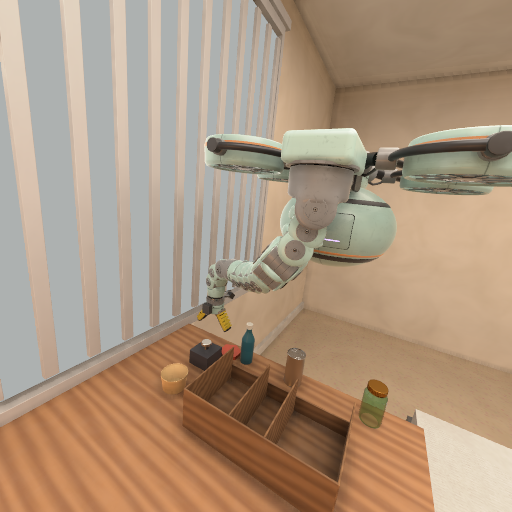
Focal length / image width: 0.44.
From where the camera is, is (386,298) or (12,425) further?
(386,298)

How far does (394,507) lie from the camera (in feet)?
1.827

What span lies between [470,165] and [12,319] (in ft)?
3.488

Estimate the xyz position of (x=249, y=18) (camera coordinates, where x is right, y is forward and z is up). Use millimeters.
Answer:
(-32, 1182, 1162)

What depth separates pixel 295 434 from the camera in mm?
701

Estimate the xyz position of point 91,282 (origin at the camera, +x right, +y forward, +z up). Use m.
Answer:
(-0.520, 0.764, -0.084)

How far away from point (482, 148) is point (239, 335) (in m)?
1.787

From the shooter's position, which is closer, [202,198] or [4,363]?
[4,363]

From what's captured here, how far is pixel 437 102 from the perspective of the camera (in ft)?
7.616

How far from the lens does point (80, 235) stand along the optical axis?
712 mm

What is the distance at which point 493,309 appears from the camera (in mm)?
2366

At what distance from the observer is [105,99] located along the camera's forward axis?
0.713 metres

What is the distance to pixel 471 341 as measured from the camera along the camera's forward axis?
8.179ft

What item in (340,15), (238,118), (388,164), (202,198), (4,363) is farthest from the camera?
(340,15)

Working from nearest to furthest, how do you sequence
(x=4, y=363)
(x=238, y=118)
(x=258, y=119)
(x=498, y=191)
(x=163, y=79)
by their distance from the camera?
(x=4, y=363), (x=163, y=79), (x=238, y=118), (x=258, y=119), (x=498, y=191)

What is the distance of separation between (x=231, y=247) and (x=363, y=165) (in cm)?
100.0

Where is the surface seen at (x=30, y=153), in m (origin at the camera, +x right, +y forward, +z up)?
(-0.540, 0.579, 0.245)

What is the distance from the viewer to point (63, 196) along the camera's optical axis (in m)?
0.673

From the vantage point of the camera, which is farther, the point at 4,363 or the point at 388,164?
the point at 4,363

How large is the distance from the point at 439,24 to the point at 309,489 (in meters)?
2.634

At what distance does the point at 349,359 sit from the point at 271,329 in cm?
80.1

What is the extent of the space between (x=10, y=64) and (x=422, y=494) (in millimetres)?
1367

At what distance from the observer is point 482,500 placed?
0.856 m
